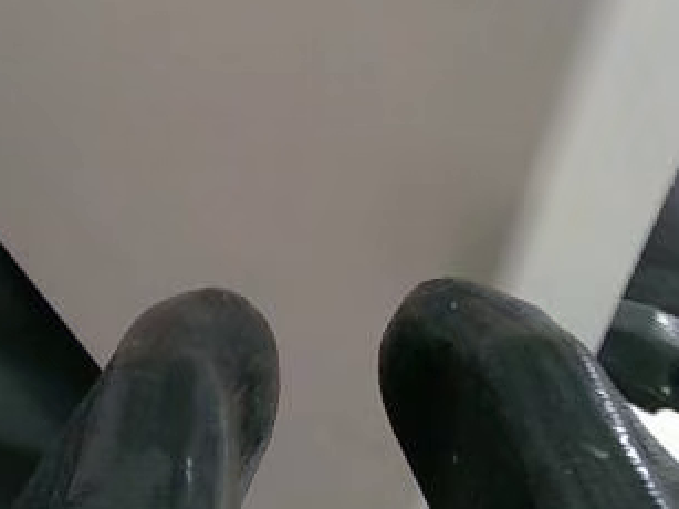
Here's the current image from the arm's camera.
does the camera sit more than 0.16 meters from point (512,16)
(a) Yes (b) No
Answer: b
